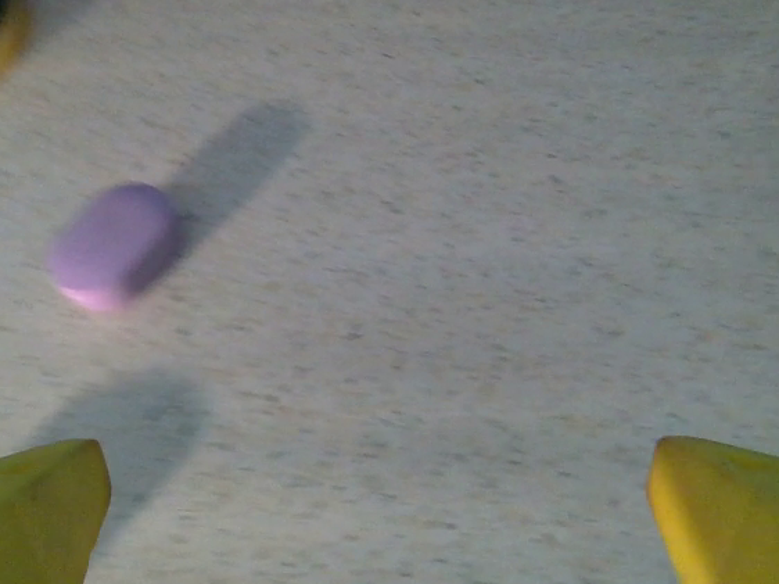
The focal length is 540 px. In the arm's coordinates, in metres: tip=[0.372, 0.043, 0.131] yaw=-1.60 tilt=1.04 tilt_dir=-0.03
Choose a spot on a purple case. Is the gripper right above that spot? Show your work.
Purple case: pixel (111, 244)
Where the gripper would land: (379, 546)
Error right in the image ≈ -0.110 m
Error up in the image ≈ 0.110 m
Image right, in the arm's axes = (cos(yaw), sin(yaw)) = (cos(-1.60), sin(-1.60)) = (-0.029, -1.000)
Image up, in the arm's axes = (-sin(yaw), cos(yaw)) = (1.000, -0.029)
Move = error right * image right + error up * image up = -0.110 * (-0.029, -1.000) + 0.110 * (1.000, -0.029) = (0.113, 0.107) m
New position = tip + move = (0.372, 0.043) + (0.113, 0.107) = (0.485, 0.150) m
Length of the move = sqrt(0.113^2 + 0.107^2) = 0.156 m
Lined up (within 0.02 m)? 0.156 >= 0.02, so no
